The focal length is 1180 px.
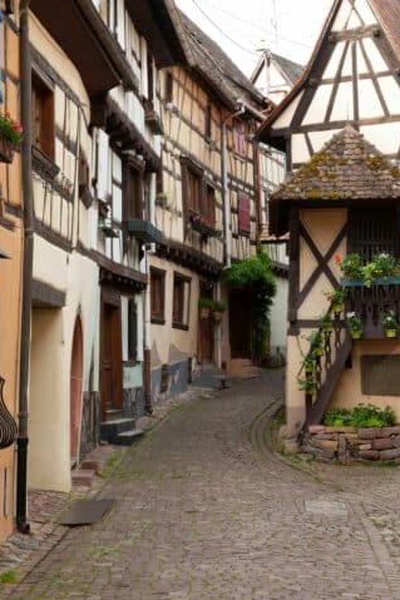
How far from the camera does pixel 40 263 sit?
12.6 metres

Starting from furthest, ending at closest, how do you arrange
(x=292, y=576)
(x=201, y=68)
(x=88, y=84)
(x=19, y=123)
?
(x=201, y=68)
(x=88, y=84)
(x=19, y=123)
(x=292, y=576)

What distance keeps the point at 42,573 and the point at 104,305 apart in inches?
361

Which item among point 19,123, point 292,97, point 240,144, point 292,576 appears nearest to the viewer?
point 292,576

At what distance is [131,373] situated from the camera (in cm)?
1997

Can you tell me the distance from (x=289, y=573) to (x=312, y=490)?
5291 mm

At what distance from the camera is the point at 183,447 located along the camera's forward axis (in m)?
17.8

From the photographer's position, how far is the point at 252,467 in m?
16.1

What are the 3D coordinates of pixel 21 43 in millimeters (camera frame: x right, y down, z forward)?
(-1766, -2549, 11578)

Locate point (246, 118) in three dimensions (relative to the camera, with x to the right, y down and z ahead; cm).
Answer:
(129, -506, 3274)

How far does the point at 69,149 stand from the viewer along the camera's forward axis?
570 inches

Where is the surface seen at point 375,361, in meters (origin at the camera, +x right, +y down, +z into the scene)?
(2.71, 0.94, 18.41)

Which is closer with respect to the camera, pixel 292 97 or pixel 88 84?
pixel 88 84

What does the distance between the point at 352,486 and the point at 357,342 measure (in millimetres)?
3733

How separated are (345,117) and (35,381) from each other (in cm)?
1068

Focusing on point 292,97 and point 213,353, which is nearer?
point 292,97

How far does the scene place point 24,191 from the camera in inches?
453

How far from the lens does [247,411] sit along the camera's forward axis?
22062 millimetres

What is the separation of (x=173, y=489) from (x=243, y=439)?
4.98 metres

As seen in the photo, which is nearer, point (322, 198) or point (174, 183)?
point (322, 198)

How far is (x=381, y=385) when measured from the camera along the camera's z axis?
18.3m

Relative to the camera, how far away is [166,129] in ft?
81.4

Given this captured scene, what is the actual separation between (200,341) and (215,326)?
1.52 meters
